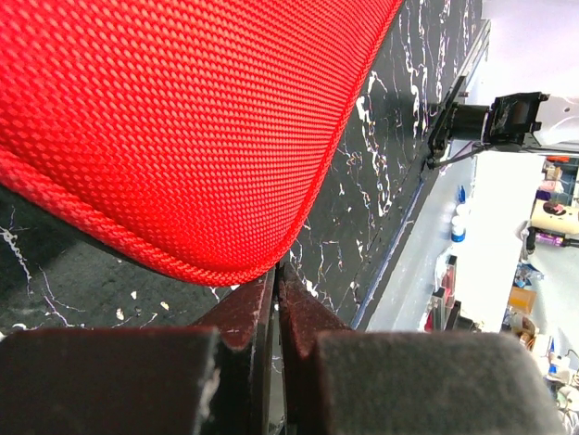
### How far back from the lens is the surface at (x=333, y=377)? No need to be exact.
3 cm

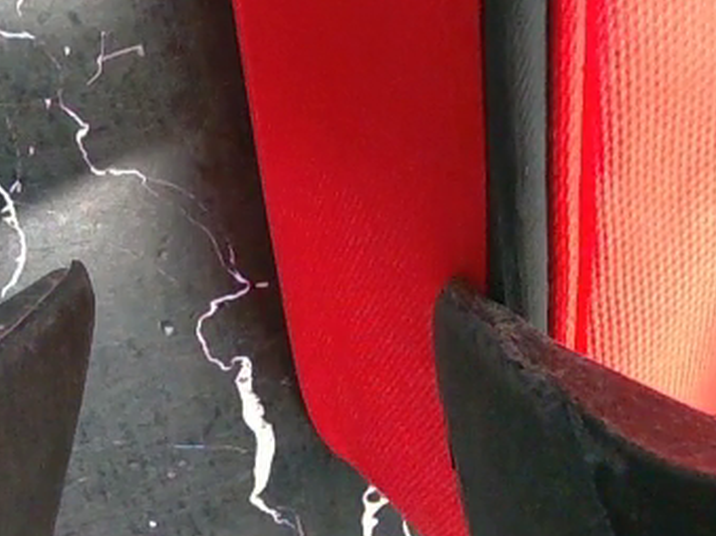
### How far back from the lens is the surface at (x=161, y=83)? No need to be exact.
18 cm

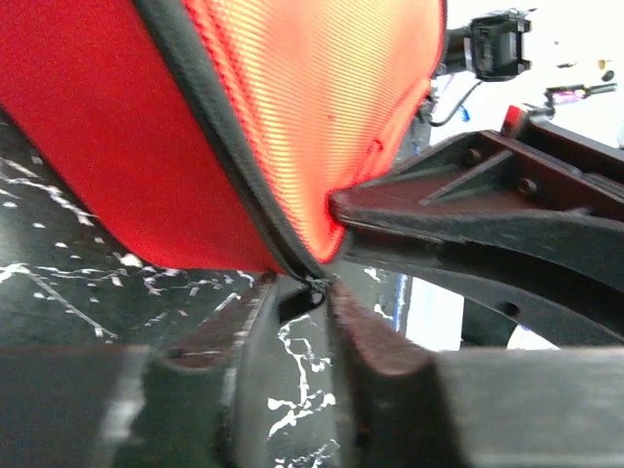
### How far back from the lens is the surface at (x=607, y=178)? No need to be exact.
14 cm

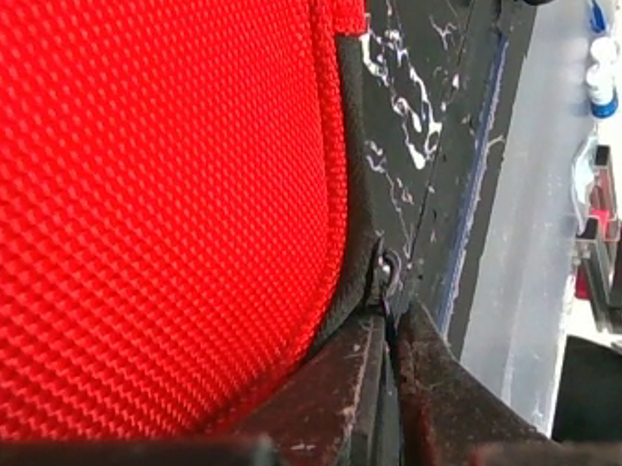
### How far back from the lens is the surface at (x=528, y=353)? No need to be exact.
71 cm

